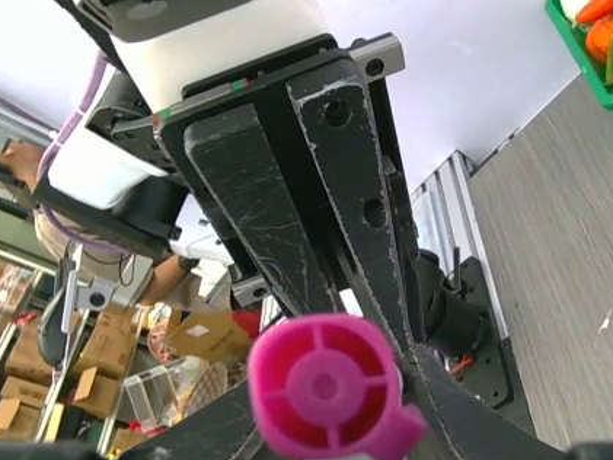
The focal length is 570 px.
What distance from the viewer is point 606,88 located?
20.20 inches

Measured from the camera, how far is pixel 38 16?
2.318 ft

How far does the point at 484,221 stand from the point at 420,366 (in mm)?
606

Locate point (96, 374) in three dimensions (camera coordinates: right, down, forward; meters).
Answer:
(-1.371, 0.956, 3.820)

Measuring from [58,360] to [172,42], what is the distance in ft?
2.40

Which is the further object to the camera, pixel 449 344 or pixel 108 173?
pixel 449 344

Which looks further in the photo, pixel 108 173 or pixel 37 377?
pixel 37 377

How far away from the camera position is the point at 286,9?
170 mm

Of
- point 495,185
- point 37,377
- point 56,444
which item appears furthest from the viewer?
point 37,377

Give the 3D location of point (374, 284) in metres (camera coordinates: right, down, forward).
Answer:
(0.022, 0.017, 0.177)

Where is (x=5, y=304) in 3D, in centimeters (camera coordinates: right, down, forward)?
(-208.7, 53.0, 413.9)

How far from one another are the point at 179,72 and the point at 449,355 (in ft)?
1.60

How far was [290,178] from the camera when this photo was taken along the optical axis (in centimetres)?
18.2

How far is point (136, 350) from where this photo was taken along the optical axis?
401.8cm

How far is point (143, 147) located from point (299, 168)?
156 millimetres

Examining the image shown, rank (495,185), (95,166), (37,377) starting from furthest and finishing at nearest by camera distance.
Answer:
1. (37,377)
2. (495,185)
3. (95,166)

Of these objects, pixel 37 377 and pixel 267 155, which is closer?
pixel 267 155

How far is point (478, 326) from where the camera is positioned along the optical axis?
1.894ft

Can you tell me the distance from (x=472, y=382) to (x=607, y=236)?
0.644 feet

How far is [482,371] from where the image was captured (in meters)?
0.56

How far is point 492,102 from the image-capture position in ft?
2.50

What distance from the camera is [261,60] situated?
176mm

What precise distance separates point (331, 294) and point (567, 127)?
0.55 meters
